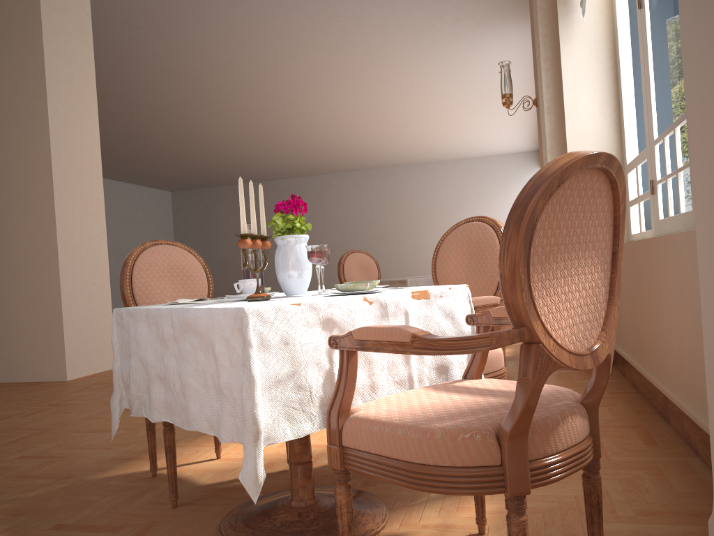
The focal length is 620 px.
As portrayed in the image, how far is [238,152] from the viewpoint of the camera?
51.3 ft

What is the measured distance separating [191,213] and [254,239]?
2036 cm

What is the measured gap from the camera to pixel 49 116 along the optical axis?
5243 millimetres

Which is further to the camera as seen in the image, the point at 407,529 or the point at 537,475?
the point at 407,529

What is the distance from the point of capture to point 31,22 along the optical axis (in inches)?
207

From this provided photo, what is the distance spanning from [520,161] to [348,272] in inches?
577

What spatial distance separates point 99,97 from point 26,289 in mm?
6165

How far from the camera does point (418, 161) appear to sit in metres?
18.8

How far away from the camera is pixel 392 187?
19.4 metres

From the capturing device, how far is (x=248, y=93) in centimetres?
1081

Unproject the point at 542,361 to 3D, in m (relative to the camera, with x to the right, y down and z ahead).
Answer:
(0.33, 0.15, 1.09)

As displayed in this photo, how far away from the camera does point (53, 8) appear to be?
17.6 ft

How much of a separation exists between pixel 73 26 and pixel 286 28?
3.15 meters

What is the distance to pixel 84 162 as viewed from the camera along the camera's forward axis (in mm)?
5621

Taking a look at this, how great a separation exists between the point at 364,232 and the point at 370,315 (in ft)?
59.4

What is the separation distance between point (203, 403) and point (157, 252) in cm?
120

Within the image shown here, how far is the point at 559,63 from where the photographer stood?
4.34 meters

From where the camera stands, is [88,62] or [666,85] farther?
[88,62]

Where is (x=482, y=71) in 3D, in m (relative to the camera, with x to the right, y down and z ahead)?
(2.13, -3.45, 10.48)

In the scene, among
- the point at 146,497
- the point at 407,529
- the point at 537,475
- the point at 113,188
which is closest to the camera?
the point at 537,475

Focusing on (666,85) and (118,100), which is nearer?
(666,85)

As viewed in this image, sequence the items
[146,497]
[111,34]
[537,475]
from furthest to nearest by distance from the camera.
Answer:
[111,34]
[146,497]
[537,475]

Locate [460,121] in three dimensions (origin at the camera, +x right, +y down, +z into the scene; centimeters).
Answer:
(234, -348, 1399)
